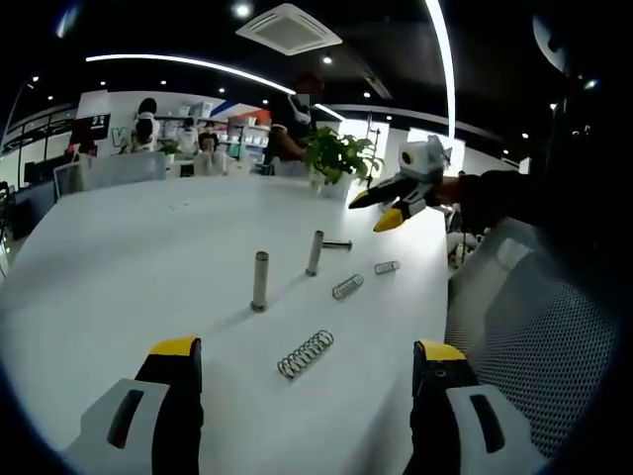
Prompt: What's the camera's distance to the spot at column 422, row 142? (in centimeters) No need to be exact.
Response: 29

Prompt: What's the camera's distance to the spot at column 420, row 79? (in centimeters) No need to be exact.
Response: 254

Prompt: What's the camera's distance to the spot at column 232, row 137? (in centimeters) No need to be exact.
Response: 352

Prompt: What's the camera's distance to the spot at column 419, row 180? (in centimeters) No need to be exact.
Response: 32

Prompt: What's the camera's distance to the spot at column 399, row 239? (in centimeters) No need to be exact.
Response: 51

